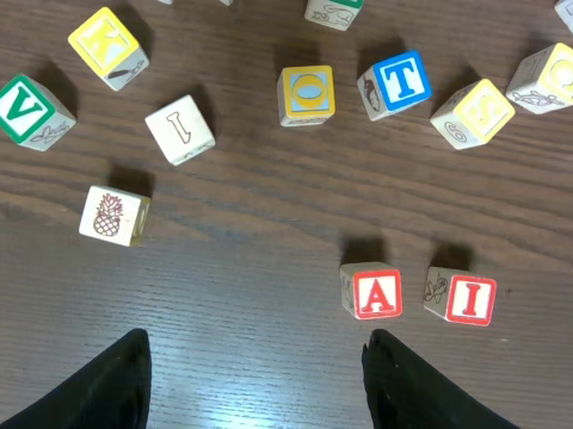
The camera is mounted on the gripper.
- Counting pixel columns from the left edge, does the cube near column 25, row 109 sit in a lower-numbered column than the pineapple block near column 112, row 222?
= yes
- In the camera image, which one lacks the other on its left side: the pineapple block near column 112, row 222 or the cube near column 25, row 109?
= the cube
- Cropping in from just one edge, from which edge, top or bottom, would the pineapple block near column 112, row 222 survive longer than the cube near column 25, row 109?
= top
